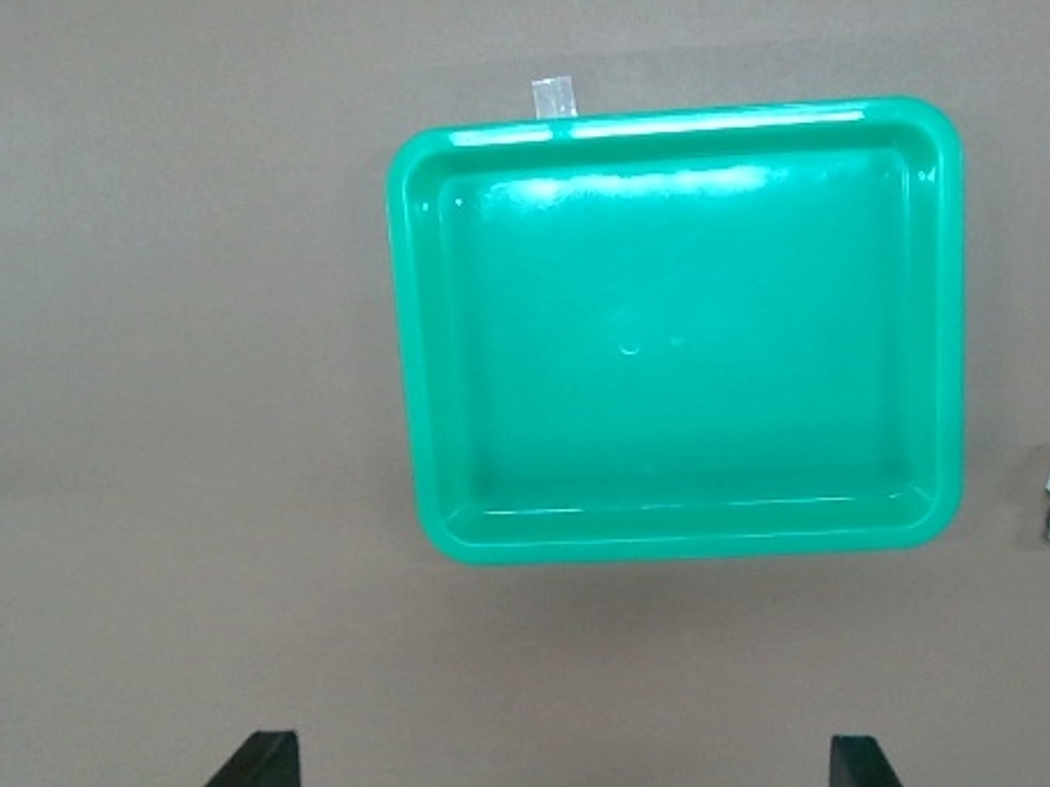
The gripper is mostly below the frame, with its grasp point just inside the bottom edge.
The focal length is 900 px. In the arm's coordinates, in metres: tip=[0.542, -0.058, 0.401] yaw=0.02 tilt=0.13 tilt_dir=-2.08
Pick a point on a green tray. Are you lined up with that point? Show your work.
Green tray: at (674, 325)
Where the gripper would land: (650, 383)
Gap right in the image ≈ 0.015 m
Gap up in the image ≈ 0.037 m
Image right, in the arm's axes = (cos(yaw), sin(yaw)) = (cos(0.02), sin(0.02)) = (1.000, 0.020)
Image up, in the arm's axes = (-sin(yaw), cos(yaw)) = (-0.020, 1.000)
Move = gap right × image right + gap up × image up = 0.015 × (1.000, 0.020) + 0.037 × (-0.020, 1.000) = (0.014, 0.037) m
Target = tip + move = (0.542, -0.058) + (0.014, 0.037) = (0.556, -0.021) m
Length of the move = √(0.014² + 0.037²) = 0.040 m
Lined up (within 0.02 m)? 0.040 ≥ 0.02, so no
